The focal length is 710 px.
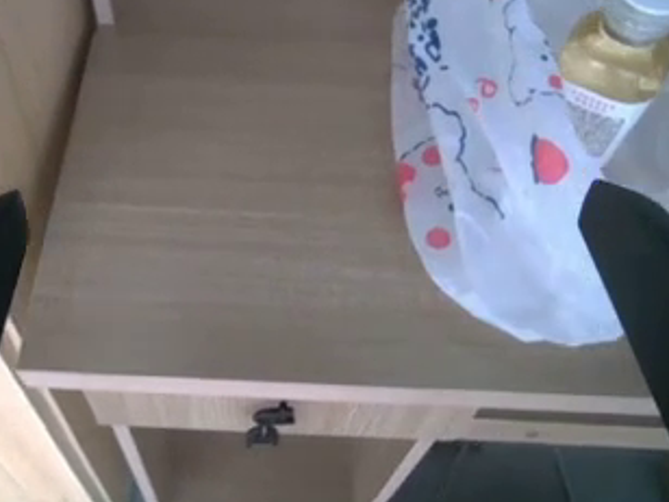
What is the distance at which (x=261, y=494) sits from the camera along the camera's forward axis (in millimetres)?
1014

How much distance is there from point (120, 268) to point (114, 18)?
0.256 meters

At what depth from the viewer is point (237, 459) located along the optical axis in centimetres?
103.4

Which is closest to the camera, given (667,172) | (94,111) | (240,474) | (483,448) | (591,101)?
(591,101)

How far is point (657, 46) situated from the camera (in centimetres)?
45.6

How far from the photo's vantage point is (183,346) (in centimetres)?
46.9

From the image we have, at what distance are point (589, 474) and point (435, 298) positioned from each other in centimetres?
84.0

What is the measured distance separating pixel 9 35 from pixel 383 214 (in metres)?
0.290

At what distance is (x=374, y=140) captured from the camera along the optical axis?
591mm

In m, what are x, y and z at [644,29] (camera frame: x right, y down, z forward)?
(0.171, -0.125, 0.438)

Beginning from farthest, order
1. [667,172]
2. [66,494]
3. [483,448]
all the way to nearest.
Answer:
1. [483,448]
2. [66,494]
3. [667,172]

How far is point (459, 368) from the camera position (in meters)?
0.489

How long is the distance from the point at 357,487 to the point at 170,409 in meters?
0.532

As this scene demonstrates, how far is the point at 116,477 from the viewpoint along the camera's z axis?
37.45 inches

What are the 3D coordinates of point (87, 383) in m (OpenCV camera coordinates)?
(-0.162, 0.087, 0.459)

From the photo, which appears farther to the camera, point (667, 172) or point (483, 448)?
point (483, 448)

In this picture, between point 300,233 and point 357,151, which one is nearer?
point 300,233

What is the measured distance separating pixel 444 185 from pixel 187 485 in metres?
0.674

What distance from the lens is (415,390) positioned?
477 millimetres

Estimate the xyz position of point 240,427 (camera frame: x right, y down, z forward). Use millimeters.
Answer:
(-74, 134, 550)

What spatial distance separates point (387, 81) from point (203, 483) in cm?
64.6

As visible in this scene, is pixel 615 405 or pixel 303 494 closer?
pixel 615 405

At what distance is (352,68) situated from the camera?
63.3 cm
